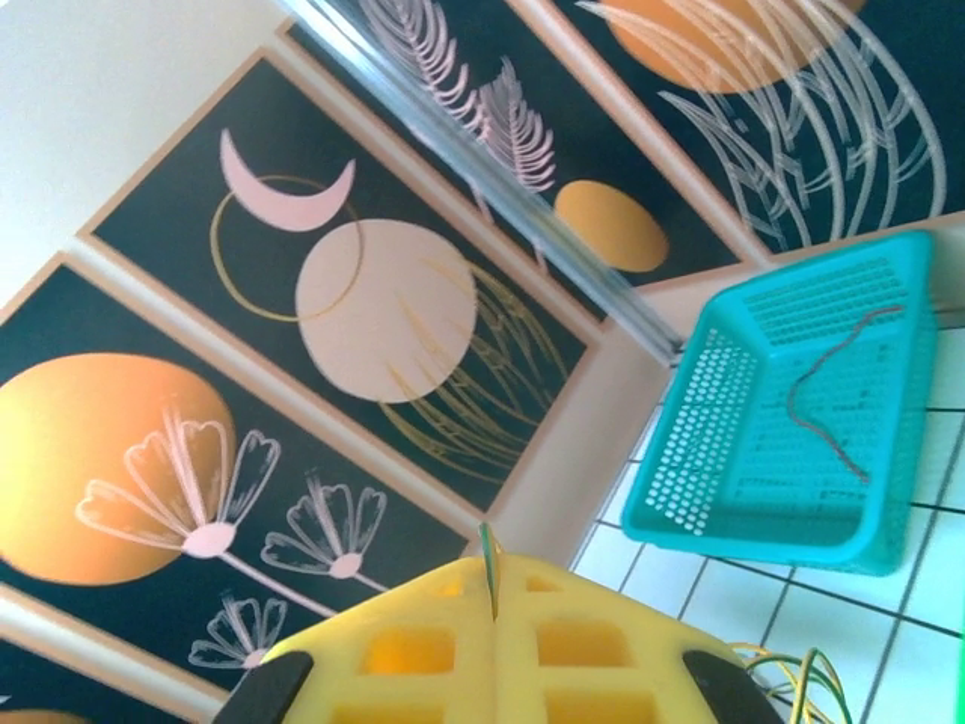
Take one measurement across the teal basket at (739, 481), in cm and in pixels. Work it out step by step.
Real size ≈ 24.5 cm
Edges: (678, 372), (923, 410)
Apparent size = √((923 − 678)² + (410 − 372)²) = 248 px
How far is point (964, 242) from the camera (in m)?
0.555
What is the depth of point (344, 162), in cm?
79.0
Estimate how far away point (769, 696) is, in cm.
50.9
